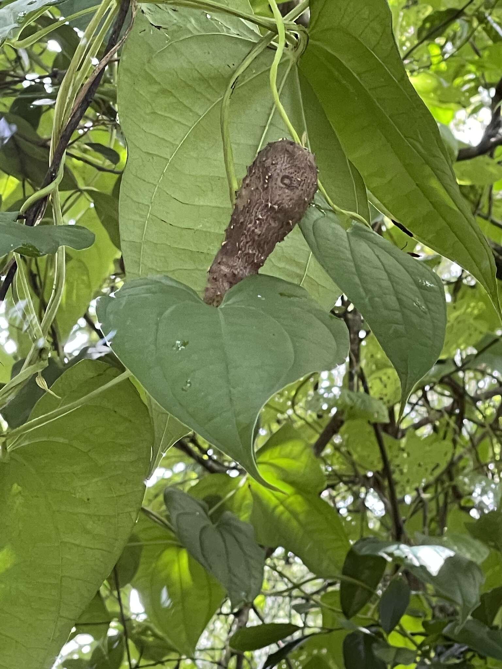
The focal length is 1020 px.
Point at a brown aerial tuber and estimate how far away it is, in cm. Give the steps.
Pixel: (263, 214)
Opposite edges: (211, 303), (302, 147)
Apparent span = √((302 - 211)² + (303 - 147)²) = 181 px
Real span ≈ 7.5 cm
Depth = focal length · real span / apparent span = 1020 · 7.5 / 181 = 42.3 cm
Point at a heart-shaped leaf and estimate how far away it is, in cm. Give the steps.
Pixel: (219, 351)
Opposite edges: (109, 339), (342, 361)
Apparent span = √((342 - 109)² + (361 - 339)²) = 234 px
Real span ≈ 8.2 cm
Depth = focal length · real span / apparent span = 1020 · 8.2 / 234 = 35.7 cm
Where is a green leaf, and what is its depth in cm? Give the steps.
Pixel: (192, 148)
Opposite edges: (179, 8), (203, 287)
Apparent span = √((203 - 179)² + (287 - 8)²) = 280 px
Real span ≈ 13.6 cm
Depth = focal length · real span / apparent span = 1020 · 13.6 / 280 = 49.5 cm
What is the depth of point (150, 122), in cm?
48.6
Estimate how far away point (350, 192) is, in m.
0.519
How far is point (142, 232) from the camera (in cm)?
49.1
